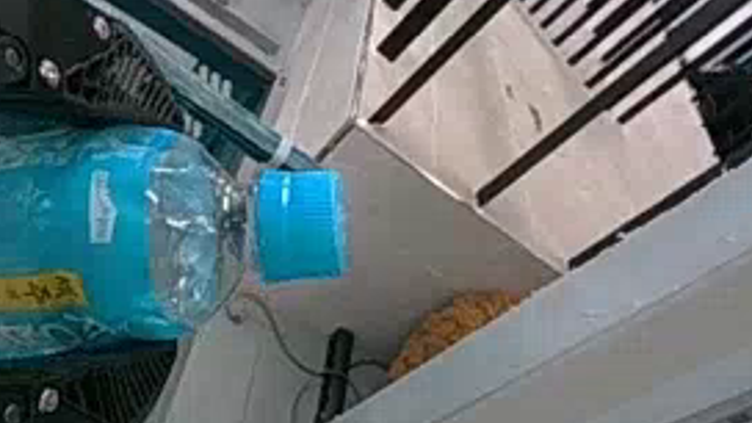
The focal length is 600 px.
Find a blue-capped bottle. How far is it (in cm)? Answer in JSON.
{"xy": [70, 241], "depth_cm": 14.7}
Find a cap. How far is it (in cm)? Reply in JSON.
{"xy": [302, 241], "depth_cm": 17.3}
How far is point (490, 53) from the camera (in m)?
1.971
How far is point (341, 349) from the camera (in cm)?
139.2
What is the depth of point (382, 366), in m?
1.482
